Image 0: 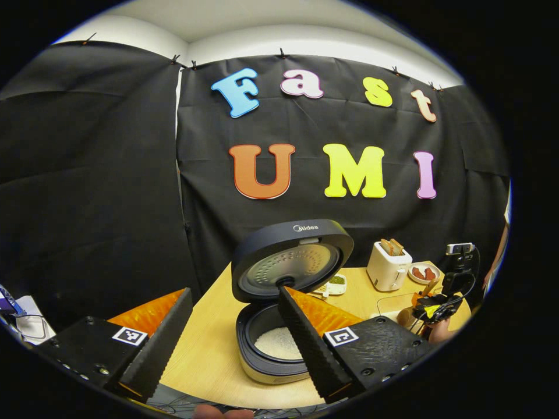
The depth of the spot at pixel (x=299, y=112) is 797 millimetres.
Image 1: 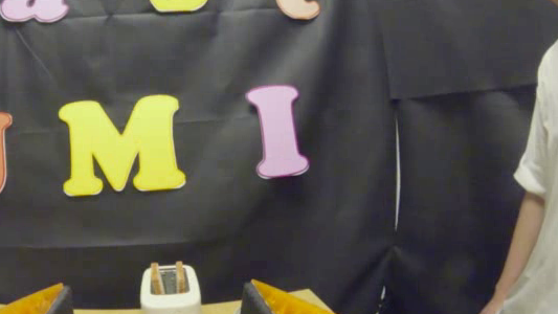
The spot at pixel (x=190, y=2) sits 951 millimetres from the camera.
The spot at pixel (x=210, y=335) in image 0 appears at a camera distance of 358 millimetres.
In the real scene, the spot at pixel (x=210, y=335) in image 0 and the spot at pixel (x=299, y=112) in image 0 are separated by 1047 millimetres, point to point.
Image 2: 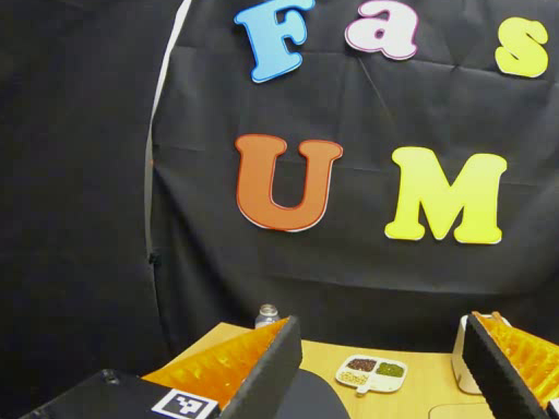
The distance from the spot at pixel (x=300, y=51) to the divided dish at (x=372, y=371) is 998 millimetres.
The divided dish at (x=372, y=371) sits 722 millimetres from the camera.
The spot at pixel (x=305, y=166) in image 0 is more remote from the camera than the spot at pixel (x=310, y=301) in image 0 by 731 millimetres.
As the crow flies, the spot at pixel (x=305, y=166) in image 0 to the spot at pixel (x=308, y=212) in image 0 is 242 millimetres.
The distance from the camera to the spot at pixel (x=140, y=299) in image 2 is 1040 millimetres.
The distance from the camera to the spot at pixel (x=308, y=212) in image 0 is 882 millimetres.
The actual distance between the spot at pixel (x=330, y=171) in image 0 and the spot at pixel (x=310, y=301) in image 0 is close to 813 millimetres.
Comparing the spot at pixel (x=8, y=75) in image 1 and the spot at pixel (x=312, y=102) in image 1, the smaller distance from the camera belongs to the spot at pixel (x=8, y=75) in image 1.
